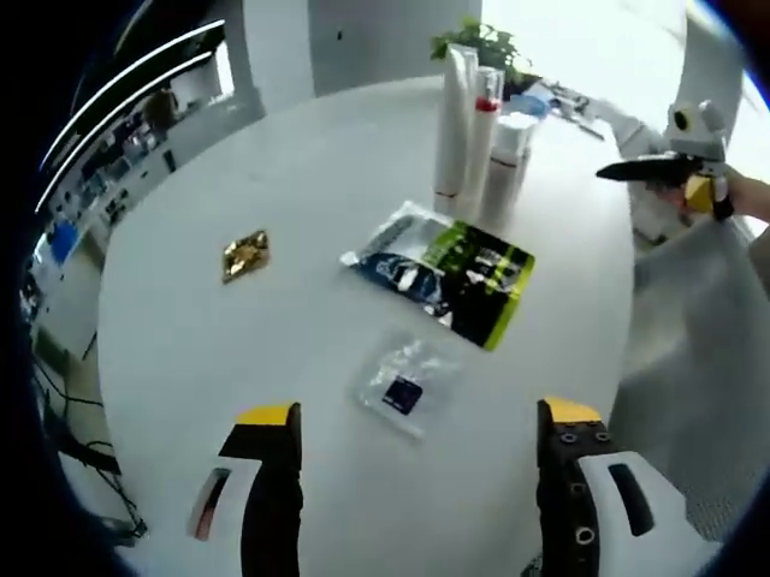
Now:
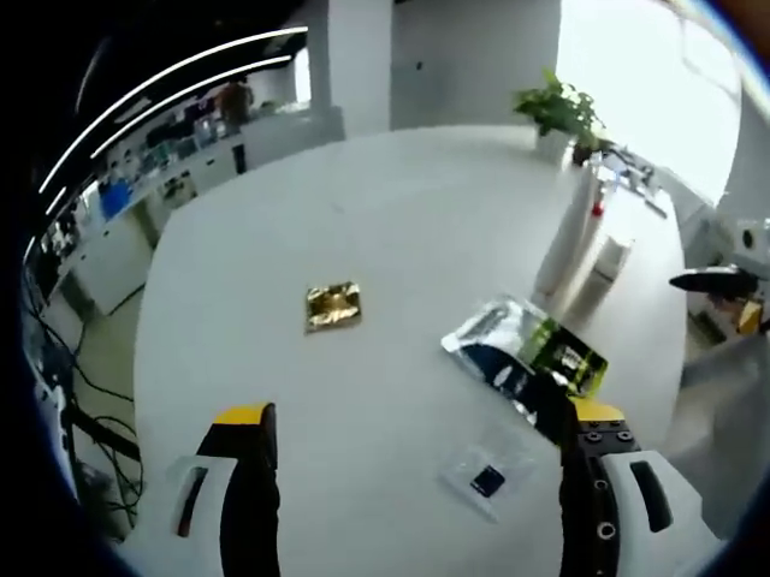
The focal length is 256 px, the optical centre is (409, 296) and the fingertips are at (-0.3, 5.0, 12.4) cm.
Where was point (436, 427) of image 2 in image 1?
[341, 342]
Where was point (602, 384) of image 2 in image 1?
[530, 280]
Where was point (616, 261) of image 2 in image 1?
[514, 145]
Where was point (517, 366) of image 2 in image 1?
[425, 269]
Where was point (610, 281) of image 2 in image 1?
[514, 168]
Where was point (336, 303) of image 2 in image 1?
[248, 252]
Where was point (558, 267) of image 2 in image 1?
[453, 167]
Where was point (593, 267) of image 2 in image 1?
[490, 158]
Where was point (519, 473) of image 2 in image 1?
[438, 382]
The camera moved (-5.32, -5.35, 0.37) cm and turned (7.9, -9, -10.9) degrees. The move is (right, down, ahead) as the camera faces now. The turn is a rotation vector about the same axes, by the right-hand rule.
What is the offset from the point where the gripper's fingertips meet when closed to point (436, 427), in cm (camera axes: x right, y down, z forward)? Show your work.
Same point in image 1: (341, 342)
Lens distortion: too large to triangulate
Estimated depth ≈ 19.0 cm
Right of the camera ≈ 2.2 cm
Down from the camera ≈ 10.8 cm
Offset = (right, down, depth) − fingertips = (2.2, 10.8, 19.0) − (-0.3, 5.0, 12.4) = (2.5, 5.8, 6.6) cm
If I closed now, would that point be between the fingertips? no
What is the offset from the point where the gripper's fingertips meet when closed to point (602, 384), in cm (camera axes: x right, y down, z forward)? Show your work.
Same point in image 1: (530, 280)
Lens distortion: too large to triangulate
Estimated depth ≈ 20.3 cm
Right of the camera ≈ 20.5 cm
Down from the camera ≈ 9.4 cm
Offset = (right, down, depth) − fingertips = (20.5, 9.4, 20.3) − (-0.3, 5.0, 12.4) = (20.8, 4.4, 7.9) cm
If I closed now, would that point be between the fingertips? no
